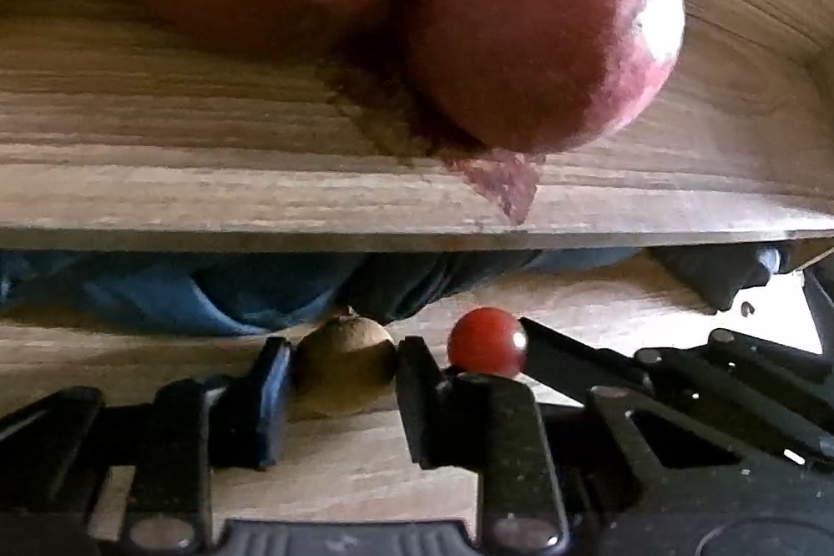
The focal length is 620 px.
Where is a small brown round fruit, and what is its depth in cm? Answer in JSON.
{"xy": [345, 364], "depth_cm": 14.0}
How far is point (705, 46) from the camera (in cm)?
23.3
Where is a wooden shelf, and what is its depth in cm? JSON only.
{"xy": [172, 159], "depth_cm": 11.9}
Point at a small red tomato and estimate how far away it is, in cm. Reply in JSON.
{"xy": [487, 341], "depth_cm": 17.4}
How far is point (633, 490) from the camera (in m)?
0.067
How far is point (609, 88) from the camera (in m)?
0.119
